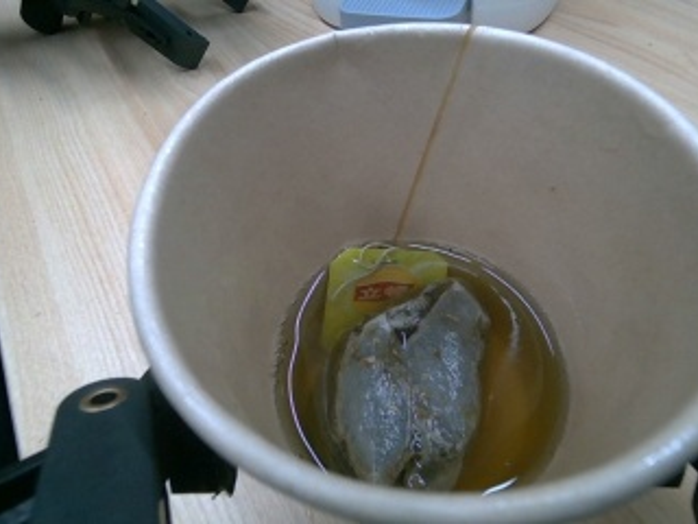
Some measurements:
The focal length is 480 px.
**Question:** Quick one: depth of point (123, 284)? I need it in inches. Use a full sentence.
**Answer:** Point (123, 284) appears at a camera distance of 7.3 in.

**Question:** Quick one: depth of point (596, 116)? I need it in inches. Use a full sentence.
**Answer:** Point (596, 116) appears at a camera distance of 3.4 in.

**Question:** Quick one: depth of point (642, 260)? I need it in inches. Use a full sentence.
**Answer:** Point (642, 260) appears at a camera distance of 3.3 in.

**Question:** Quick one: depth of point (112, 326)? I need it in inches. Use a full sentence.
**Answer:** Point (112, 326) appears at a camera distance of 6.9 in.

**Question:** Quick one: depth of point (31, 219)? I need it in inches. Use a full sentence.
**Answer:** Point (31, 219) appears at a camera distance of 8.4 in.

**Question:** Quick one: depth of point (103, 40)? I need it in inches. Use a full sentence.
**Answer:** Point (103, 40) appears at a camera distance of 12.6 in.

